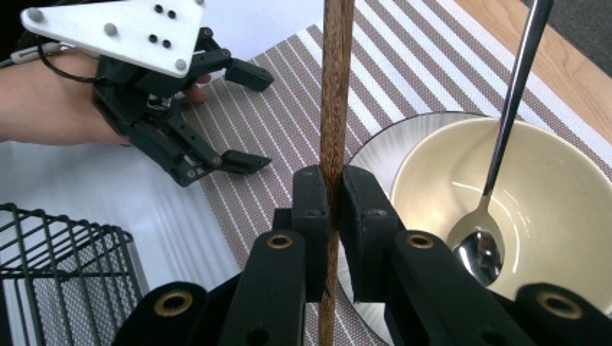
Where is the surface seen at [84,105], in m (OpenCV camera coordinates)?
(-0.157, -0.047, 0.221)

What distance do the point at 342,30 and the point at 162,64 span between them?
0.126 metres

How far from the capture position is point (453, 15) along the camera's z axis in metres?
0.302

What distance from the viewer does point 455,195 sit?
23.0 cm

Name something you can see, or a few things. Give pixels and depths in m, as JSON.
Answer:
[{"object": "bowl", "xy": [563, 216], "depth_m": 0.190}, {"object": "shiny metal spoon", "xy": [479, 253], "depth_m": 0.190}, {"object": "chopstick", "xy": [332, 108], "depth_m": 0.089}, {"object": "ribbed white plate", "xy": [376, 154], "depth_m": 0.245}]

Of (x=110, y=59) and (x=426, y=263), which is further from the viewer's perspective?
(x=110, y=59)

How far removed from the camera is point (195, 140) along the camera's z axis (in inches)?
9.06

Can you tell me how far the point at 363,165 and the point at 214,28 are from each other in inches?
9.06

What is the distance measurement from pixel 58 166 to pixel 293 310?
1.163 feet

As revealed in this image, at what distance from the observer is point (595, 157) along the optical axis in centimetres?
24.3

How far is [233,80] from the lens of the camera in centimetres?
28.3

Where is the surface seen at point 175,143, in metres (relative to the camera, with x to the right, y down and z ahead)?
(-0.098, -0.022, 0.236)

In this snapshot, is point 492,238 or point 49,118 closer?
point 492,238

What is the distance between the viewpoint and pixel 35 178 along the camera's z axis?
12.12 inches

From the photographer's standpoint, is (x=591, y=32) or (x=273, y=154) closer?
(x=273, y=154)

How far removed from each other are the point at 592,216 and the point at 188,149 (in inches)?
10.24

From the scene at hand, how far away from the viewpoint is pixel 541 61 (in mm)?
298

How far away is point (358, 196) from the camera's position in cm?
8.2
